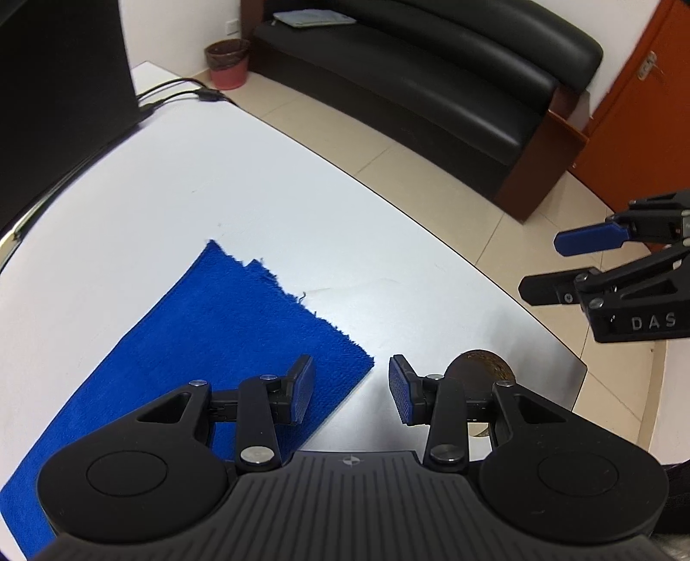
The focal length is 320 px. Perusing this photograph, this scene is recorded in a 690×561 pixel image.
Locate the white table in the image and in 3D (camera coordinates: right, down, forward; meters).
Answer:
(301, 207), at (-0.039, -0.059, 0.240)

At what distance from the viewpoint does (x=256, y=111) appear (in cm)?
140.5

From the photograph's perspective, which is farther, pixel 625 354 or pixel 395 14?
pixel 395 14

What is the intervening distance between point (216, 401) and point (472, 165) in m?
1.376

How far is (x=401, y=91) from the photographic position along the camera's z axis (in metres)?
1.138

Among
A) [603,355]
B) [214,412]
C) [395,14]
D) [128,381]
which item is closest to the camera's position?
[214,412]

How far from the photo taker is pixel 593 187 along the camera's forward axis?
1.537m

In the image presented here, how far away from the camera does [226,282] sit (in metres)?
0.202

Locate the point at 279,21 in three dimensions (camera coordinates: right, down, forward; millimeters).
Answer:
(-380, -1362, 1235)

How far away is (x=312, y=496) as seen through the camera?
0.159 feet

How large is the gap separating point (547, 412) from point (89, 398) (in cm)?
24.6

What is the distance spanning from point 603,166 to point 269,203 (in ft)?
6.665

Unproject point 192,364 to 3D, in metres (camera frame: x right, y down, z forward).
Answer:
(-0.097, 0.048, 0.174)

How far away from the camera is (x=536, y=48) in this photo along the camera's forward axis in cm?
100.4

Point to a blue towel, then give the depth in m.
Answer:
(207,345), 0.181 m

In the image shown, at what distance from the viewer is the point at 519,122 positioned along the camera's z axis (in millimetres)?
1065

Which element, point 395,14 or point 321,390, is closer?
point 321,390

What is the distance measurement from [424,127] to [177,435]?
141.1 centimetres

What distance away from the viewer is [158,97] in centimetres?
29.2
